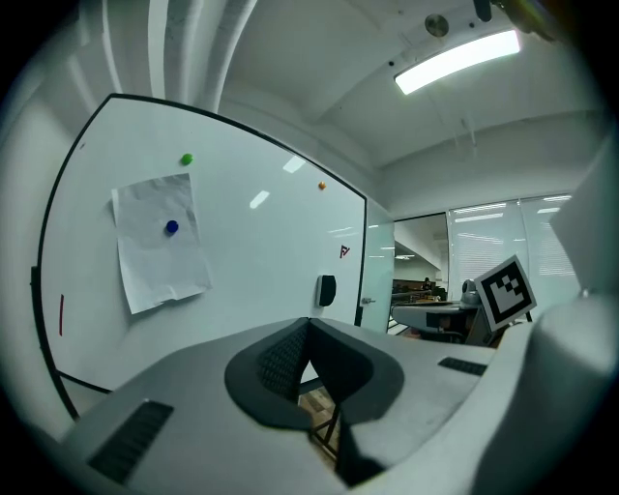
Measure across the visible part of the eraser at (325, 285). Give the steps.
Physical size: about 11.8 cm
Endpoints: (324, 306), (327, 274)
Size in pixels = sqrt((327 - 324)^2 + (306 - 274)^2) = 32 px
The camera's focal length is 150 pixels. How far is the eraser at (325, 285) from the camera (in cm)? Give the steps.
Distance = focal length * physical size / size in pixels = 150 * 11.8 / 32 = 55.3 cm
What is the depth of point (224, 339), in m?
0.07
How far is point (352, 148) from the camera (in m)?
2.21
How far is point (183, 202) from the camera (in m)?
0.29
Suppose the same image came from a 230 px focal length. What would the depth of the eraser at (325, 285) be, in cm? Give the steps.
Distance = focal length * physical size / size in pixels = 230 * 11.8 / 32 = 84.8 cm
